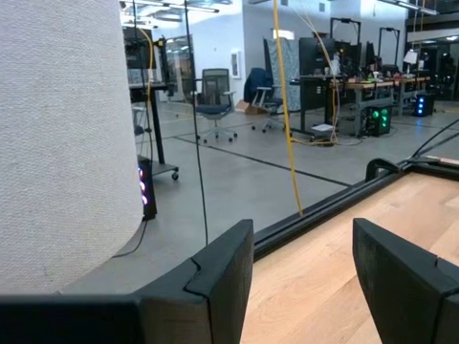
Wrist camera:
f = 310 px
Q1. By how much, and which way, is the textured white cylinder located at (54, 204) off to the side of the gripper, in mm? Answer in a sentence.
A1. To line the gripper up with the textured white cylinder located at (54, 204), it needs to move 104 mm to the left.

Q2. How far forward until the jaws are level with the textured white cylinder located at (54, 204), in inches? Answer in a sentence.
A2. Depth-wise, along the approach, the textured white cylinder located at (54, 204) lies in front of the fingers by 0.9 in.

